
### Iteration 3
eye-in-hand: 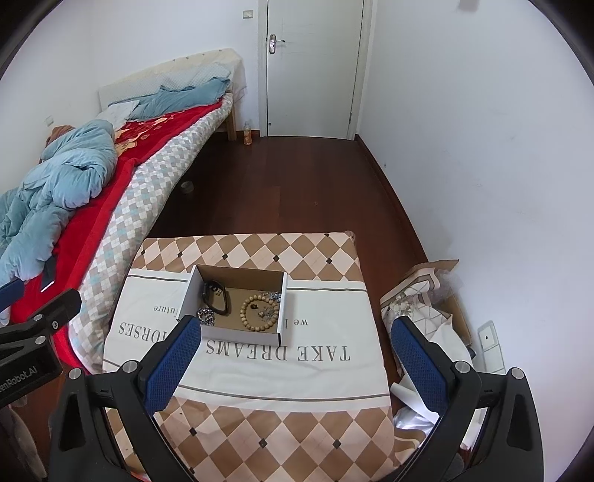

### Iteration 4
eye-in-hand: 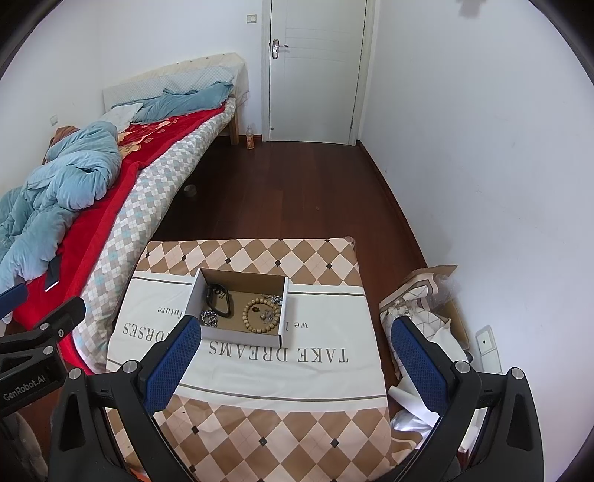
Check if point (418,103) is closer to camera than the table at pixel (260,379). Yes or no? No.
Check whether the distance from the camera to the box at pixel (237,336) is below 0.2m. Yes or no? No.
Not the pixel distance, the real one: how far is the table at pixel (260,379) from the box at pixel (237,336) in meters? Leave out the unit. 0.09
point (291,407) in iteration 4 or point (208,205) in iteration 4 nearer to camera point (291,407) in iteration 4
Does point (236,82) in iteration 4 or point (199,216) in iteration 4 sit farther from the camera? point (236,82) in iteration 4
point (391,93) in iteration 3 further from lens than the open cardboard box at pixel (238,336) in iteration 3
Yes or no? Yes.
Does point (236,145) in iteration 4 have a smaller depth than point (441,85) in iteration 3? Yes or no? No.
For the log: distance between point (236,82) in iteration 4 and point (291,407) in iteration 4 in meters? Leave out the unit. 2.15
